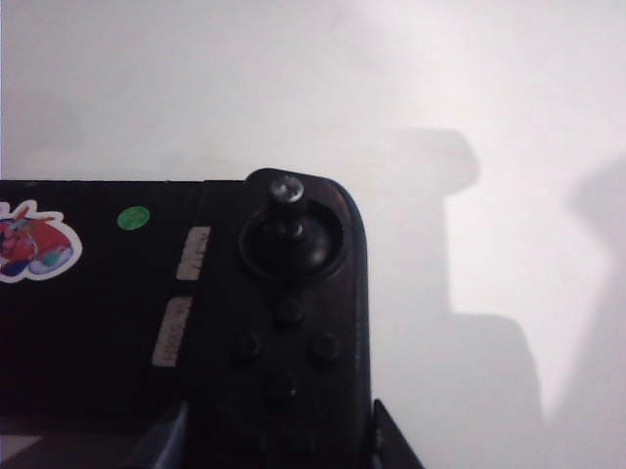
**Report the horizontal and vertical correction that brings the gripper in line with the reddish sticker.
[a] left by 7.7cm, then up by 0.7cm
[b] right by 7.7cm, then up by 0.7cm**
a

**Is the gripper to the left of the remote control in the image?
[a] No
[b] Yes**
a

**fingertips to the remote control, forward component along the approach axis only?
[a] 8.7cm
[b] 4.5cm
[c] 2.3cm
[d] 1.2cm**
c

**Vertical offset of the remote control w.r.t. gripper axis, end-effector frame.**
up by 0.9cm

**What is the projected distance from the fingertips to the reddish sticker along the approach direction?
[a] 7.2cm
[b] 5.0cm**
b

